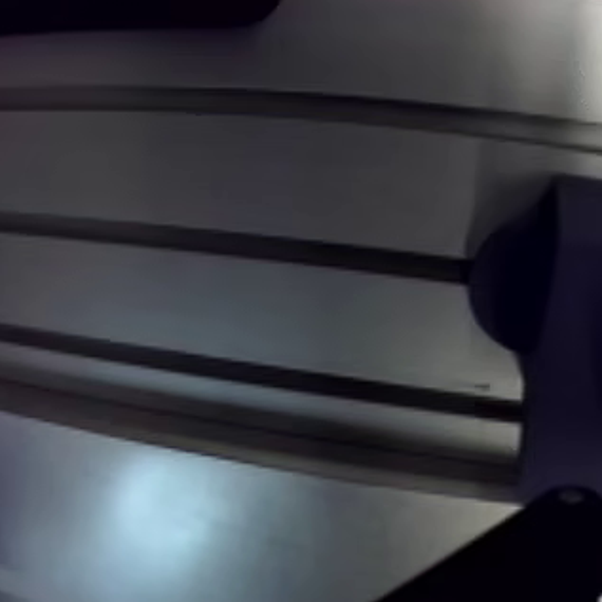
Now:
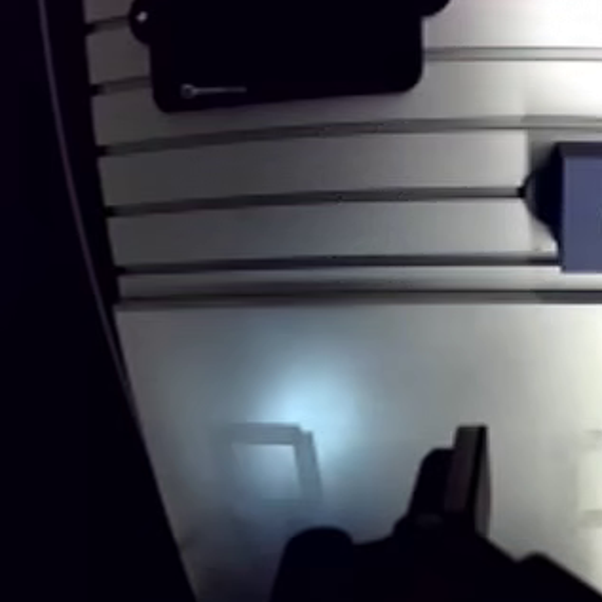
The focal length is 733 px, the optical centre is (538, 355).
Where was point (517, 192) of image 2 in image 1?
[454, 271]
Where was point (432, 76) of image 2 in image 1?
[301, 1]
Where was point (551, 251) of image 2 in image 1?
[510, 398]
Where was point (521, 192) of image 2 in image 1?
[462, 273]
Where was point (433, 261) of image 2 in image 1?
[282, 378]
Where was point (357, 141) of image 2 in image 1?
[153, 127]
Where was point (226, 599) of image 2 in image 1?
out of view
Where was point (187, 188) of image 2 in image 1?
out of view
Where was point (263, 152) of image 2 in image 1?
[7, 135]
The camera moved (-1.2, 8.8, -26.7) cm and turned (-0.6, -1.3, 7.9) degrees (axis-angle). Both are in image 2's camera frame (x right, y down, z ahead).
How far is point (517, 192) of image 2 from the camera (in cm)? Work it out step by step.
Same point in image 1: (454, 271)
Lens distortion: small
Without the rotation = (454, 271) rotated by (0.6, 1.3, -7.9) degrees = (459, 275)
Shift in y = 275 − 192 = 83 px
Pixels from centre = 275 − 355 = -80 px
Depth = (focal length × move down − pixels from centre × move ahead) / shift = (733 × 8.8 − (-80) × (-26.7)) / 83 = (6450.4 − 2136) / 83 = 4314.4 / 83 = 52.0 cm
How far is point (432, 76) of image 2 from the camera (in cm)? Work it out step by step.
Same point in image 1: (301, 1)
Lens distortion: too large to triangulate
Estimated depth ≈ 47.3 cm
